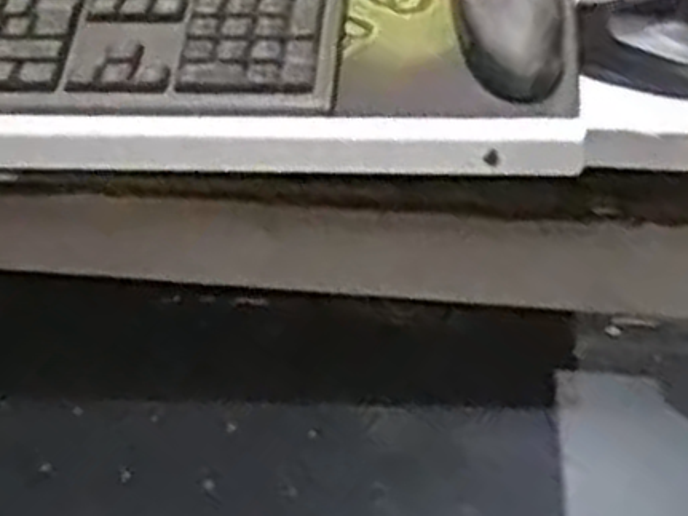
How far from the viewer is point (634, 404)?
789mm

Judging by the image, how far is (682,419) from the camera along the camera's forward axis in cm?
77.9

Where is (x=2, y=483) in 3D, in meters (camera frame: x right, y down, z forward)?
(-0.196, 0.129, 0.737)

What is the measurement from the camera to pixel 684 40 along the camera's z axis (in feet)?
2.690

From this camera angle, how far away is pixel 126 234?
1185 mm

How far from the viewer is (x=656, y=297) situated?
3.846ft

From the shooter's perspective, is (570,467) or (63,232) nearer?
(570,467)

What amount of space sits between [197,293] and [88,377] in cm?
10.1

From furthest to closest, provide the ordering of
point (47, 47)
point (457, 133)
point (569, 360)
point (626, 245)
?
point (626, 245), point (569, 360), point (47, 47), point (457, 133)

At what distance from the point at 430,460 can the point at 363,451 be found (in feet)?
0.130

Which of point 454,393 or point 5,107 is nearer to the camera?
point 5,107

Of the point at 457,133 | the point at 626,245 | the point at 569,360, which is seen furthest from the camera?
the point at 626,245

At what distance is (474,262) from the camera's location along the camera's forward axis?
119.3cm

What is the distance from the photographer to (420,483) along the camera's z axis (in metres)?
0.732

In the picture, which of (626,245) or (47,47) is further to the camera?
(626,245)

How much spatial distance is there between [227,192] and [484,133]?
0.536 metres

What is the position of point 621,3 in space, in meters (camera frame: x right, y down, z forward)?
(0.177, -0.162, 0.818)

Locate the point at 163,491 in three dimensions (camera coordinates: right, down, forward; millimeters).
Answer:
(-103, 133, 733)

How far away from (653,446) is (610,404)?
1.66 inches

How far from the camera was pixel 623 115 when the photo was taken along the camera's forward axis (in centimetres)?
80.1

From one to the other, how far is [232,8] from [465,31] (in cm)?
13.4

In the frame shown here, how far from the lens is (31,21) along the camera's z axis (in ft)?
2.411
